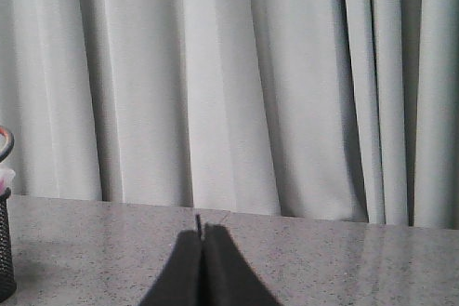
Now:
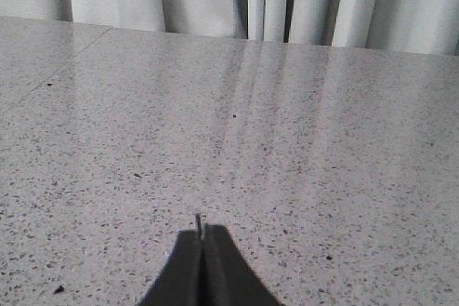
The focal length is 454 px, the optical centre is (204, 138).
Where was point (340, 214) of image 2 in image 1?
out of view
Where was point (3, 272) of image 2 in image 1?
out of view
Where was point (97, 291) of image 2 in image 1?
out of view
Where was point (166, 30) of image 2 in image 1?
[283, 214]
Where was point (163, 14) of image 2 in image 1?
[278, 198]
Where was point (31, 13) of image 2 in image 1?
[157, 200]
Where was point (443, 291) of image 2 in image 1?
out of view
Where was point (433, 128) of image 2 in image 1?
out of view
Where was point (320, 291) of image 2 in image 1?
out of view
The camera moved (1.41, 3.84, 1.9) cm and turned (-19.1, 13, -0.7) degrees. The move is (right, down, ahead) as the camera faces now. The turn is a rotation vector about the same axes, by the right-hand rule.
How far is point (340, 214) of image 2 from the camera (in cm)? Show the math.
Match in image 1: out of view, so can't triangulate
Depth ≈ 26.9 cm
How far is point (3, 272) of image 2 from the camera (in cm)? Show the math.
Match in image 1: out of view, so can't triangulate
Depth ≈ 21.3 cm
